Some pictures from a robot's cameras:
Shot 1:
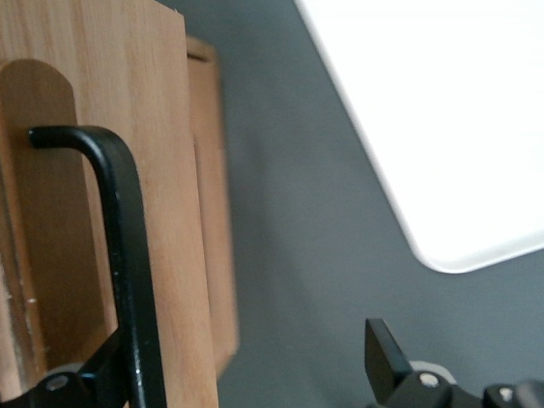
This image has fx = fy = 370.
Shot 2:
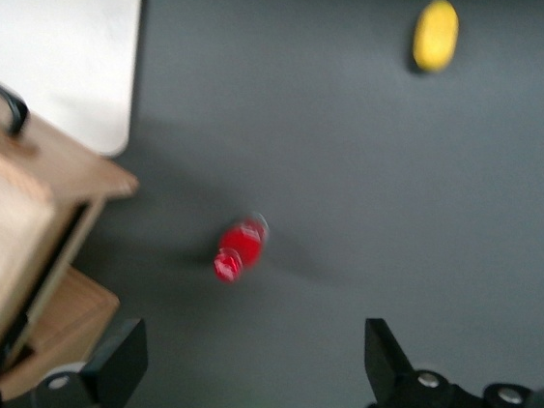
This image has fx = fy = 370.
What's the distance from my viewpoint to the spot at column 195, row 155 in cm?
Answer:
58.3 cm
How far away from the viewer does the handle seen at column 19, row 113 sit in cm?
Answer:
32.0 cm
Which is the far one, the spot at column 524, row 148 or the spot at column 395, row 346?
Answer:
the spot at column 524, row 148
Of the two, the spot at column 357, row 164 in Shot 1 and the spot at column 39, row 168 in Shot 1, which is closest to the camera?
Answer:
the spot at column 39, row 168 in Shot 1
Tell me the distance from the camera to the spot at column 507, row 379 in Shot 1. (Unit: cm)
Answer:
36.4 cm
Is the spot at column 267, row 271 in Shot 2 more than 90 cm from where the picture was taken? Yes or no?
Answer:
no
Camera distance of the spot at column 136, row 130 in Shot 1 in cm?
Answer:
17.5 cm
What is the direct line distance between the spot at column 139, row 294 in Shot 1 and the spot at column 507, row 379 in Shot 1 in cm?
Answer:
39.5 cm
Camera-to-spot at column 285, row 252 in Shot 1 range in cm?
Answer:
40.9 cm
